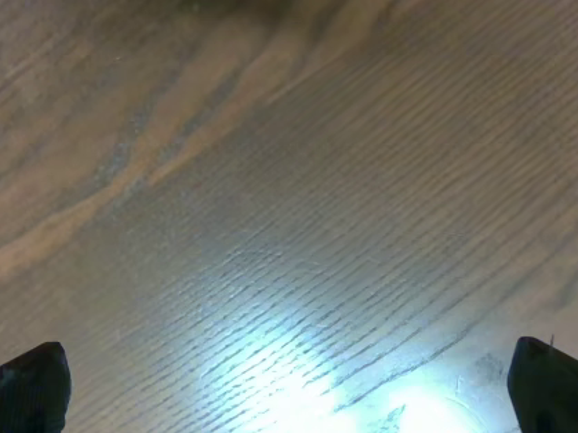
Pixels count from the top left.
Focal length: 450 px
**Checking: how far is the surface at column 217, row 273 from my camera right now? I need it in m. Digits only.**
0.243

**Next, the distance between the surface at column 497, row 47 and the surface at column 414, row 371. I need it in m. Digits only.**
0.178

**How much distance lies between the surface at column 217, row 273 and the surface at column 391, row 13, point to point? I need it in m. Digits only.**
0.162

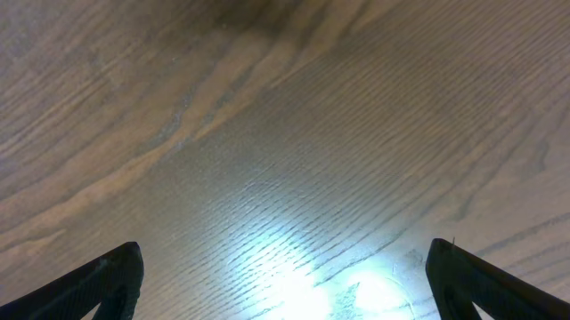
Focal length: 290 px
**Checking: how far is the surface at column 407, row 163 from my camera right now? I need it in m. Digits only.**
0.237

**Next, the distance between the surface at column 71, row 225 and the surface at column 407, row 163. I need it in m. Digits only.**
0.291

**How much distance lies between the surface at column 66, row 239 and the surface at column 340, row 248, point to point? I need it in m. Digits only.**
0.240

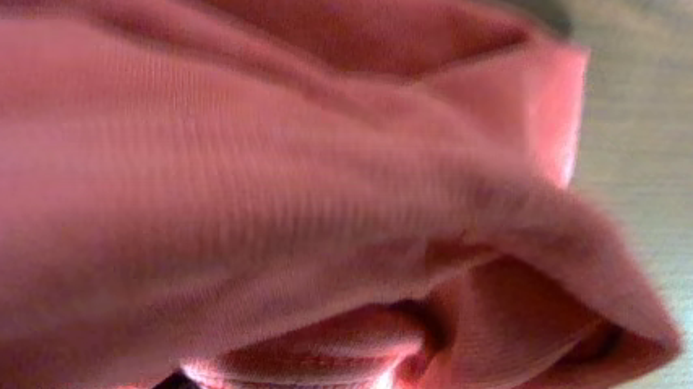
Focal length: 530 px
**Checking: how far is the surface at column 563, row 0 from my camera right now? I need it in m. Digits only.**
0.143

**Next, the distance between the surface at column 648, row 8 and the surface at column 343, row 67. I need it in m. Digits only.**
0.090

**How much distance lies between the surface at column 411, row 91 and the surface at column 567, row 2, point to point? I need it in m. Digits only.**
0.052

